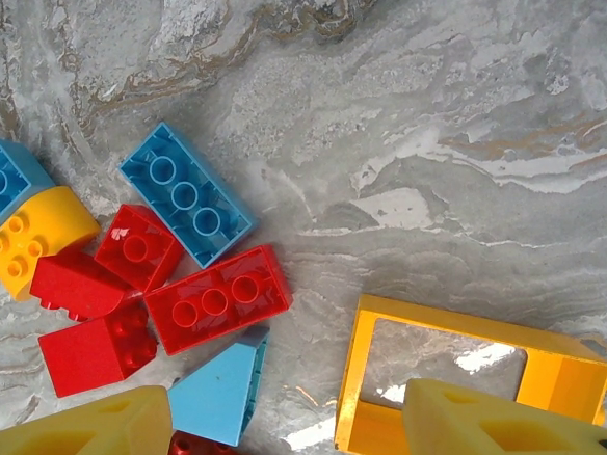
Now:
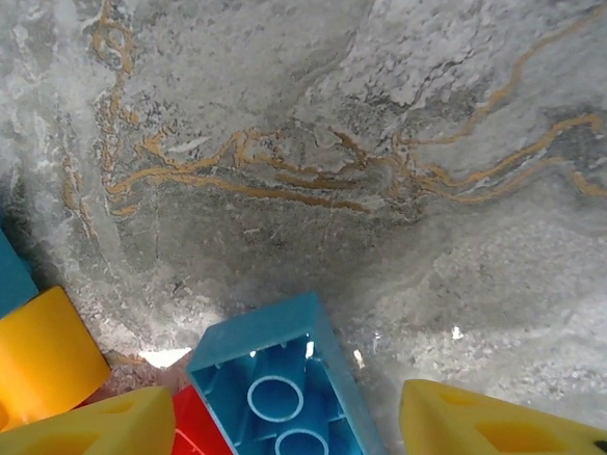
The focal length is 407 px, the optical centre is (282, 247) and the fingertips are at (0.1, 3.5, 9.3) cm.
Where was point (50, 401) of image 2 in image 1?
[65, 233]
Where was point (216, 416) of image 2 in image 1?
[137, 187]
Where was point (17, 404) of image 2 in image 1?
[51, 237]
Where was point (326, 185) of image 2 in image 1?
[172, 83]
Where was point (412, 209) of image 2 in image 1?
[212, 78]
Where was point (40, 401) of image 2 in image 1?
[60, 234]
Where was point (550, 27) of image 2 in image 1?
out of view
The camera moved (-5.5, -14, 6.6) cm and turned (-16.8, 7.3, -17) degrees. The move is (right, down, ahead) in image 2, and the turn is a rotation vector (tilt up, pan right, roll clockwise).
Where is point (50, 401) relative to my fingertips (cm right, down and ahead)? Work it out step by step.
In image 1: (65, 233)
Lens distortion: small
Without the rotation = (65, 233) rotated by (16.8, -7.3, 17) degrees = (7, 19)
Parallax in y = 19 - 401 = -382 px
Pixels from centre = 19 - 247 = -228 px
Depth = (focal length · move down - pixels from centre · move ahead) / parallax = (407 · (-14) - (-228) · 6.6) / (-382) = (-5698 - (-1504.8)) / (-382) = -4193.2 / (-382) = 11.0 cm
Right of the camera = (x - centre x) · depth / focal length = (50 - 282) · 11.0 / 407 = -6.3 cm
Down from the camera = (y - centre y) · depth / focal length = (401 - 247) · 11.0 / 407 = 4.2 cm
Offset = (right, down, depth) - fingertips = (-6.3, 4.2, 11.0) - (0.1, 3.5, 9.3) = (-6.4, 0.7, 1.7) cm
Between the fingers? no
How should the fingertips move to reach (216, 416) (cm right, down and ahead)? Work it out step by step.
In image 1: (137, 187)
Lens distortion: small
Without the rotation = (137, 187) rotated by (16.8, -7.3, 17) degrees = (103, -8)
Parallax in y = -8 - 416 = -424 px
Pixels from centre = -8 - 247 = -255 px
Depth = (focal length · move down - pixels from centre · move ahead) / parallax = (407 · (-14) - (-255) · 6.6) / (-424) = (-5698 - (-1683)) / (-424) = -4015 / (-424) = 9.5 cm
Right of the camera = (x - centre x) · depth / focal length = (216 - 282) · 9.5 / 407 = -1.5 cm
Down from the camera = (y - centre y) · depth / focal length = (416 - 247) · 9.5 / 407 = 3.9 cm
Offset = (right, down, depth) - fingertips = (-1.5, 3.9, 9.5) - (0.1, 3.5, 9.3) = (-1.6, 0.4, 0.2) cm
Between the fingers? yes
